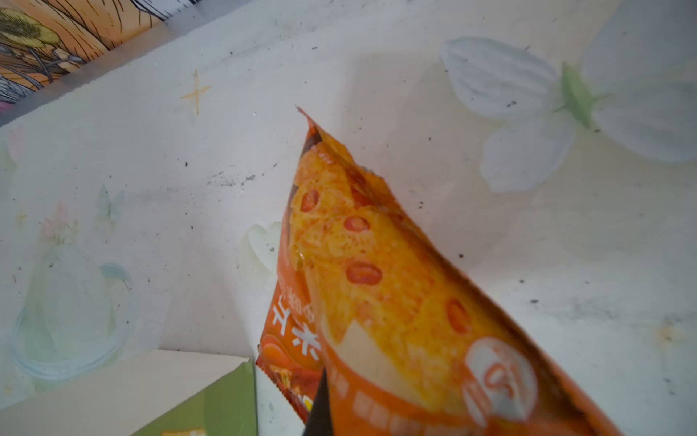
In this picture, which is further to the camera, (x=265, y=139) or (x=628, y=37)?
(x=265, y=139)

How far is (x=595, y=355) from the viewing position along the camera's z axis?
0.366 ft

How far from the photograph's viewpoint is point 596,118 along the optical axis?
112mm

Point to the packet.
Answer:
[377, 271]

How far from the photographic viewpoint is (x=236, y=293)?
0.186 m

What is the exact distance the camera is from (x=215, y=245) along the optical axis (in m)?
0.194

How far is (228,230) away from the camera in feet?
0.621

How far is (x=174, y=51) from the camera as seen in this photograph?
21.5cm

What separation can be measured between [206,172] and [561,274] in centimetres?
24.0

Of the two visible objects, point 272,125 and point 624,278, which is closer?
point 624,278

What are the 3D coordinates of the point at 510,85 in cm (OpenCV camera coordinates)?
(8.6, -6.9, 12.4)

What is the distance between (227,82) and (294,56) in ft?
0.200

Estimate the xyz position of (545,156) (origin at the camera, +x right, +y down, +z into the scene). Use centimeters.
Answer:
(9.9, -3.4, 11.9)

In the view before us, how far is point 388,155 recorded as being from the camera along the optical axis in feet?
0.480

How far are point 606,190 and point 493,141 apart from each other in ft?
0.168

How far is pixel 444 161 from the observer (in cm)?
13.5

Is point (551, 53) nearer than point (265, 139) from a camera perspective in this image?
Yes

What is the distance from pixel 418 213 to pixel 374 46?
0.100 m
